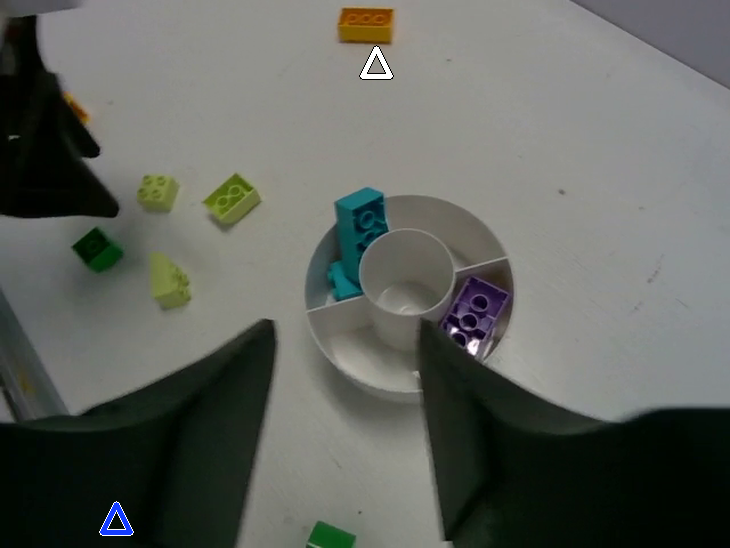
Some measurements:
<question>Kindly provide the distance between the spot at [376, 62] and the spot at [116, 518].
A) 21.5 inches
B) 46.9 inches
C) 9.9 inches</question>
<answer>A) 21.5 inches</answer>
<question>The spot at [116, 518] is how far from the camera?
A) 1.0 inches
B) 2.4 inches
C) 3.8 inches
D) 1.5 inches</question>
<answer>B) 2.4 inches</answer>
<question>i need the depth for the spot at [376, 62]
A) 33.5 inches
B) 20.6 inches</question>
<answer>B) 20.6 inches</answer>
